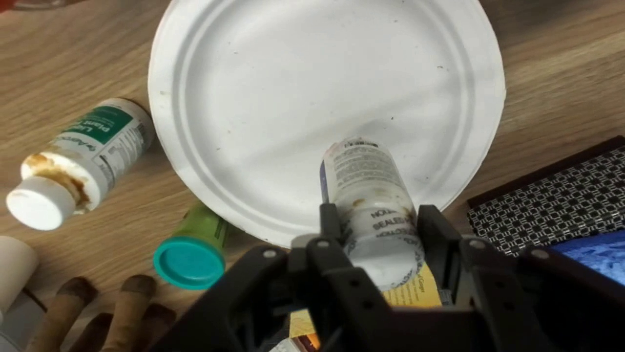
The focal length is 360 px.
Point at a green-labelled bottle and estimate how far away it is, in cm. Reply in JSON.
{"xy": [95, 156], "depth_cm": 19.8}
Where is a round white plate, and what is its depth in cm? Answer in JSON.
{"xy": [293, 87], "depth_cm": 23.4}
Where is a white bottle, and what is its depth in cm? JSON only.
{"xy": [373, 195], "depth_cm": 16.7}
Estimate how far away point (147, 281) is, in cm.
35.0
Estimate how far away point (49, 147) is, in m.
0.189
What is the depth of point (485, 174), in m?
0.268
